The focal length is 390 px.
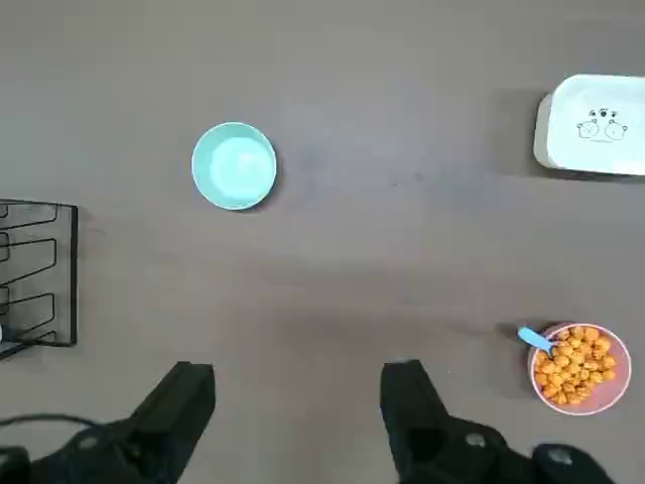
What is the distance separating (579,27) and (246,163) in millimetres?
510

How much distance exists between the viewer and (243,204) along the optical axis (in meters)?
0.565

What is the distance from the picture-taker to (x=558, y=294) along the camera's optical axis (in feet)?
1.934

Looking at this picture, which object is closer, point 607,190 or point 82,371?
point 607,190

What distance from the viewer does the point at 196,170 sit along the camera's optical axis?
55.1 cm

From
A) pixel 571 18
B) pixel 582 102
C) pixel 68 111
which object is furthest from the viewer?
pixel 68 111

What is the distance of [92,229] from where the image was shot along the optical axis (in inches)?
23.86

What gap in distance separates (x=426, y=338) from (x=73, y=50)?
688 mm

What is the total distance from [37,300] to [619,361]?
2.908 feet

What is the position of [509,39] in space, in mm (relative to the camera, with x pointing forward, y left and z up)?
(548, -261, 293)

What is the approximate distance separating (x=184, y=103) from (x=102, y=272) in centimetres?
29.5

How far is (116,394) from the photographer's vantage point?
0.639 meters

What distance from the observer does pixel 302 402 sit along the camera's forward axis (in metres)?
0.628

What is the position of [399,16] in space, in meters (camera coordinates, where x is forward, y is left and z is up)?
(0.551, -0.105, 0.327)

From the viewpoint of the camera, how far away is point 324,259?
59.8 cm

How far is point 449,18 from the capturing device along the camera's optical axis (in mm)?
549

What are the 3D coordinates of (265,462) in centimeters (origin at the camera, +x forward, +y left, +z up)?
(64.4, 10.0, -36.0)

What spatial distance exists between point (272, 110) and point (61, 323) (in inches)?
18.78

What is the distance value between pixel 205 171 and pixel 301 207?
149mm

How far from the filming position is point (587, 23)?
0.541 meters

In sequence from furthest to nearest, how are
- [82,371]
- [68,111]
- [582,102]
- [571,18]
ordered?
[82,371] > [68,111] > [571,18] > [582,102]

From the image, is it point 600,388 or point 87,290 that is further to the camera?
point 87,290
